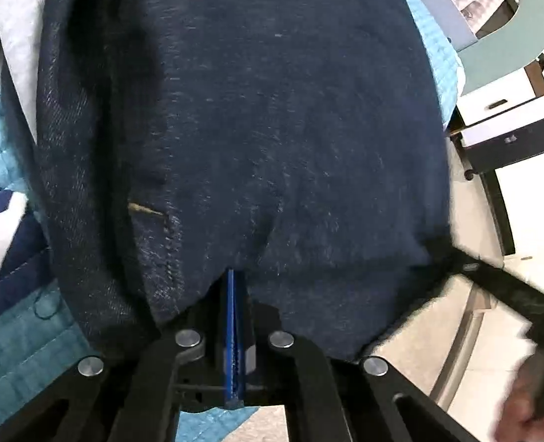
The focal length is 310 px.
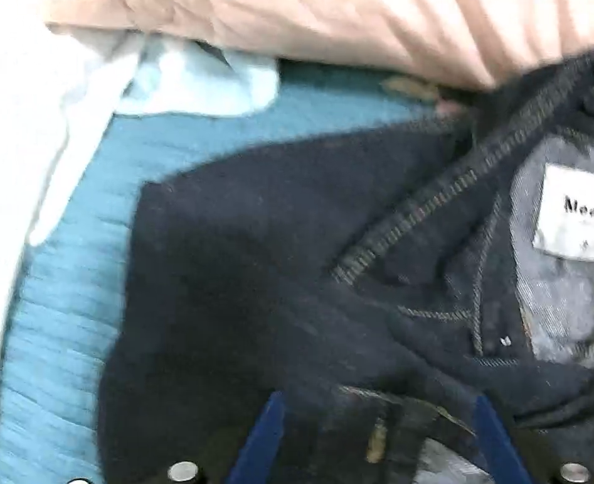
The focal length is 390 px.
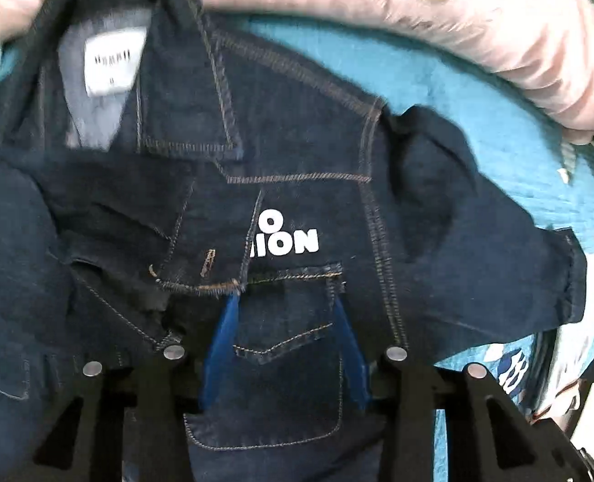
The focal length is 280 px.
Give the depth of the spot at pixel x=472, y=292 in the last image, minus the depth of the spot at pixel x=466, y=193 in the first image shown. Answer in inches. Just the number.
-59.0
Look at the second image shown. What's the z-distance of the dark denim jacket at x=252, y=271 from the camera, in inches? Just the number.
7.7
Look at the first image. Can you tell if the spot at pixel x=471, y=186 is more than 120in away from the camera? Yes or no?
No
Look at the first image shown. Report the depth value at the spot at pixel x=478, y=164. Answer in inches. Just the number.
63.9
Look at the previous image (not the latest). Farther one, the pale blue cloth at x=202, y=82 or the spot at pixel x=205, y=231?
pale blue cloth at x=202, y=82
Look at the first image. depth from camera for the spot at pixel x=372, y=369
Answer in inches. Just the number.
2.7
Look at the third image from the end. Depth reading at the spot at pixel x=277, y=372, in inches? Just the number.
2.9
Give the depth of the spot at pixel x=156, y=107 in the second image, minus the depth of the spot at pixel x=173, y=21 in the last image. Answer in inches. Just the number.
4.6
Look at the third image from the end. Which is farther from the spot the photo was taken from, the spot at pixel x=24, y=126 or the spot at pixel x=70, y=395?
spot at pixel x=24, y=126
